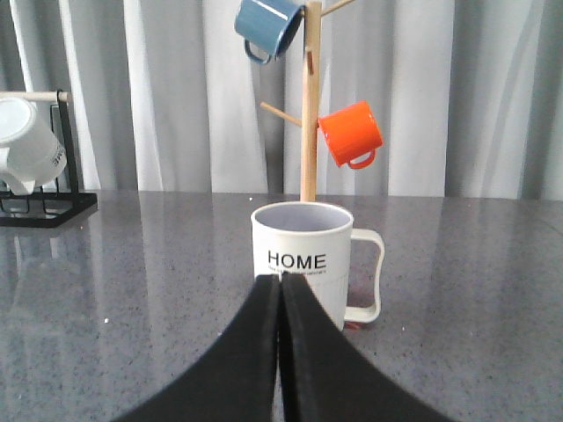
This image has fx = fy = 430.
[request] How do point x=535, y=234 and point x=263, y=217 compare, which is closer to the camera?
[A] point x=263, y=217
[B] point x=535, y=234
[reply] [A]
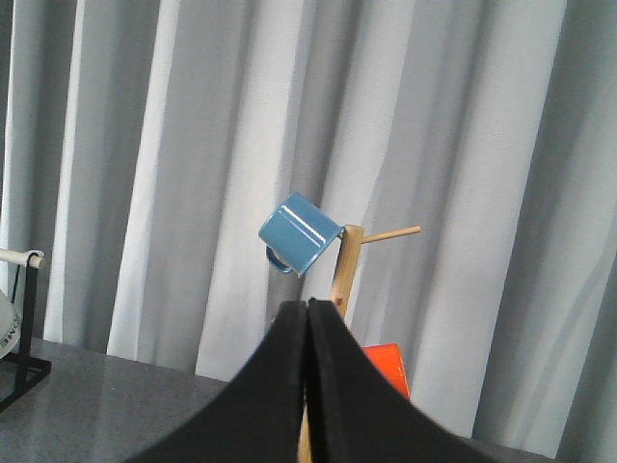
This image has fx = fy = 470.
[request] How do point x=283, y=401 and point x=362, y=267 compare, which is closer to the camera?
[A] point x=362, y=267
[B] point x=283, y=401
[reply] [B]
